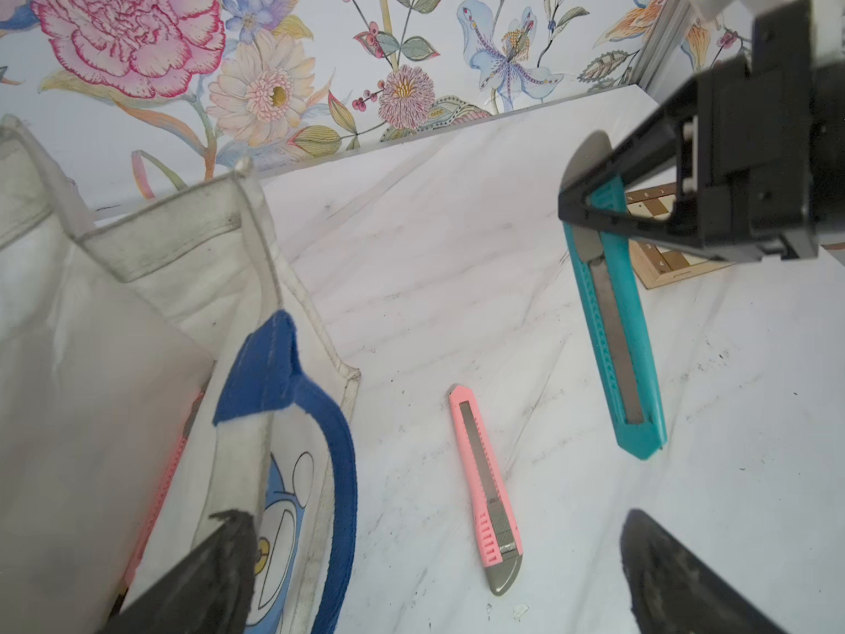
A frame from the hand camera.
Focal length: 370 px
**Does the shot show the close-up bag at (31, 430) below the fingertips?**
No.

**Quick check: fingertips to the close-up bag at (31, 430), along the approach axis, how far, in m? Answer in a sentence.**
Looking down the gripper's axis, the fingertips are behind the close-up bag at (31, 430) by 0.089 meters.

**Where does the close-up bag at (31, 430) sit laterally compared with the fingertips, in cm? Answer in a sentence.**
The lateral move that lines the hand up with the close-up bag at (31, 430) is 21.8 centimeters to the left.

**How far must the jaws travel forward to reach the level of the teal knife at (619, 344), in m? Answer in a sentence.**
Counting only the direction the gripper points, the teal knife at (619, 344) is ahead of the jaw tips by 0.108 meters.

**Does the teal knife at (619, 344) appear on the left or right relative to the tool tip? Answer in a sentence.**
Relative to the gripper, the teal knife at (619, 344) is on the right.

